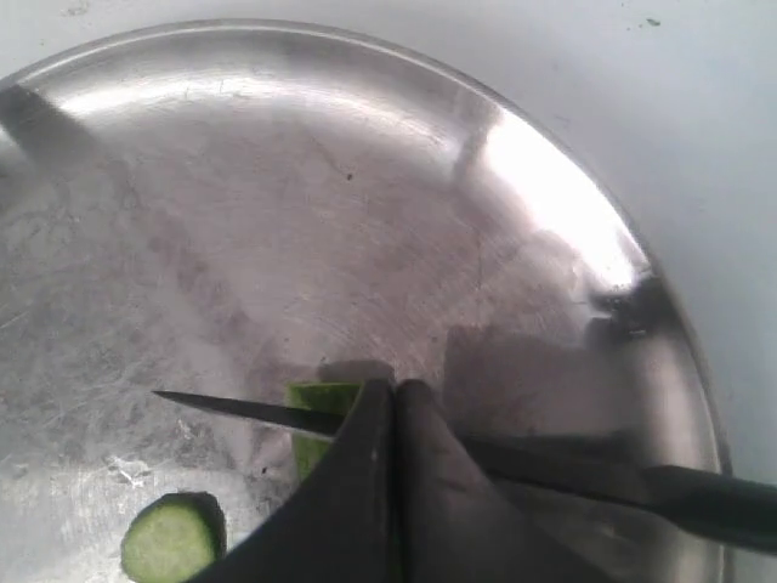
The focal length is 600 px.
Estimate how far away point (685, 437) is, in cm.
17.5
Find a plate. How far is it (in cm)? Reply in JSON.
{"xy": [249, 207], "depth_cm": 18.4}
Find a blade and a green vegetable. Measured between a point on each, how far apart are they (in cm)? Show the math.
Blade: at (317, 424), depth ≈ 16.0 cm
Green vegetable: at (176, 535), depth ≈ 15.8 cm
Gap in the image plane ≈ 4.6 cm
Depth gap = 16.0 − 15.8 = 0.2 cm
Distance = √(gap in the image plane² + depth gap²) = √(4.6² + 0.2²) = 4.6 cm
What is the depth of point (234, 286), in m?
0.18
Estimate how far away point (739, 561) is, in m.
0.17
